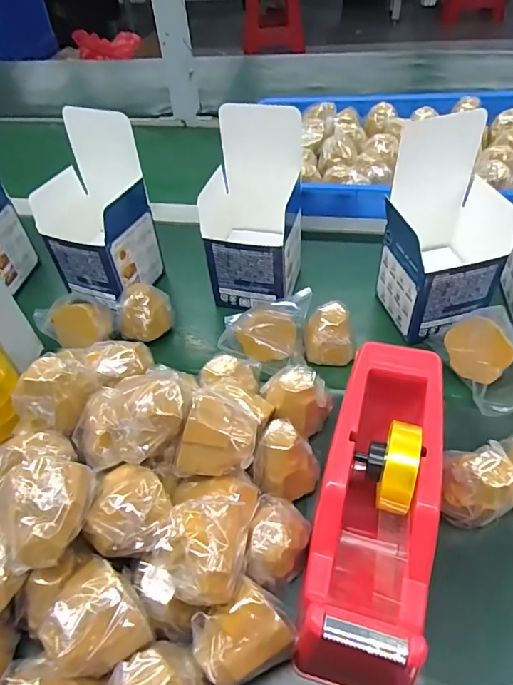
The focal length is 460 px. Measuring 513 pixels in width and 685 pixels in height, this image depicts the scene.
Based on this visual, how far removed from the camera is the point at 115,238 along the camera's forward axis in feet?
1.466

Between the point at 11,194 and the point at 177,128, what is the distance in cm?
36.6

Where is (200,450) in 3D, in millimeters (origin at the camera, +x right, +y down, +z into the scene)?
(-37, 71, 306)

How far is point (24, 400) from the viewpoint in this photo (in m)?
0.329

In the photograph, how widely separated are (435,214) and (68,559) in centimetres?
41.4

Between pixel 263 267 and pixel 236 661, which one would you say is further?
pixel 263 267

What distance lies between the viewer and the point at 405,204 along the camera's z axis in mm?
420

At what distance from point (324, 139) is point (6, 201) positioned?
16.12 inches

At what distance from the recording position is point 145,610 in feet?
0.864

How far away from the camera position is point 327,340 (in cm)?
42.5

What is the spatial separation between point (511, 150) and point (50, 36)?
1.914 meters

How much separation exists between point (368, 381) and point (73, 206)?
358mm

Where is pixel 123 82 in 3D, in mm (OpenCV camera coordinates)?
(-418, -818, 1463)

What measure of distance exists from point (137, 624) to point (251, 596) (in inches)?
2.55

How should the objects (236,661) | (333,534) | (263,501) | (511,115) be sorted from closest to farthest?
(236,661)
(333,534)
(263,501)
(511,115)

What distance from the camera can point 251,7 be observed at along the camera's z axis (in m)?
2.135

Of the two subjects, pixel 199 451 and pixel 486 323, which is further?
pixel 486 323

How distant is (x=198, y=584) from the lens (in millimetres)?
247

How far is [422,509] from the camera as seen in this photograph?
0.901ft

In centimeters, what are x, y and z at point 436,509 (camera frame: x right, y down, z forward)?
(10.6, 9.9, 27.5)

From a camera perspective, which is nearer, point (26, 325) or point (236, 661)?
point (236, 661)

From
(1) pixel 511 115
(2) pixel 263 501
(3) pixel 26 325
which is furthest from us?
(1) pixel 511 115

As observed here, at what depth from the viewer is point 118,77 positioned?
4.725 ft
